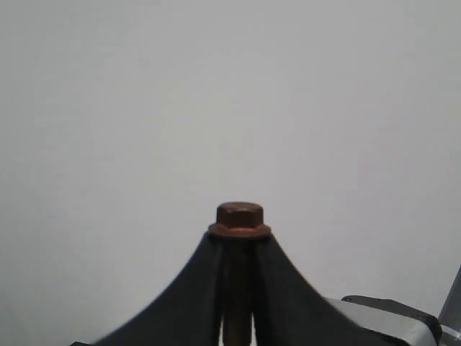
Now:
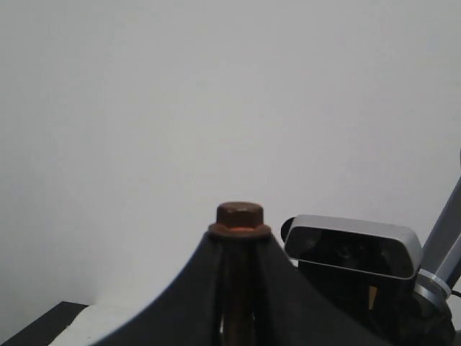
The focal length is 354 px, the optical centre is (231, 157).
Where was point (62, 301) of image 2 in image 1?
[75, 341]
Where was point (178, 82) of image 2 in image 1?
[194, 123]
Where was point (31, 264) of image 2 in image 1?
[47, 301]
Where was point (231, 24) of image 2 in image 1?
[245, 69]
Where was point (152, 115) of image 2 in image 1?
[169, 154]
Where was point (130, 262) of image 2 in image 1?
[144, 301]
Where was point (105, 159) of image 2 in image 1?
[123, 197]
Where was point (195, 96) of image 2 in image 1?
[211, 136]
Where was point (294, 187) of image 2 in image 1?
[308, 225]
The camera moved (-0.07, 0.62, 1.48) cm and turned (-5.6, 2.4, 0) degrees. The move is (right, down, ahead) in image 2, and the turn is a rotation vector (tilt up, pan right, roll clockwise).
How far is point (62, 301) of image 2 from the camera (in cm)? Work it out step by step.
Same point in image 1: (75, 341)
Lens distortion: small
Without the rotation = (75, 341) rotated by (5.6, -2.4, 0) degrees = (64, 302)
Parallax in x = 64 - 62 = 2 px, too small to triangulate
Depth ~ 78.1 cm
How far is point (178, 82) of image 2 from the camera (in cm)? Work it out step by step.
Same point in image 1: (194, 123)
Lens distortion: small
Without the rotation = (194, 123) rotated by (5.6, -2.4, 0) degrees = (178, 87)
Parallax in y = 87 - 82 = 5 px, too small to triangulate
Depth ~ 65.7 cm
